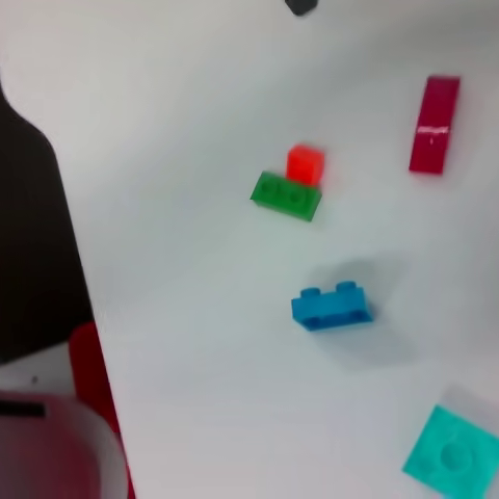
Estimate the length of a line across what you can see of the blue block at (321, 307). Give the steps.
Actual size ≈ 3.2 cm
Edges: (293, 312), (366, 300)
Apparent size = √((366 - 293)² + (312 - 300)²) = 74 px
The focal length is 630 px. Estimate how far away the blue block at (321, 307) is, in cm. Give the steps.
Depth = focal length × actual size / apparent size = 630 × 3.2 / 74 = 27.2 cm
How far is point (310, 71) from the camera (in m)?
0.341
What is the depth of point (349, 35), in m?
0.340
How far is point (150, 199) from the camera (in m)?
0.346
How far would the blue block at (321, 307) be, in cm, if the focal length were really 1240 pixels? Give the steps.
Depth = focal length × actual size / apparent size = 1240 × 3.2 / 74 = 53.6 cm
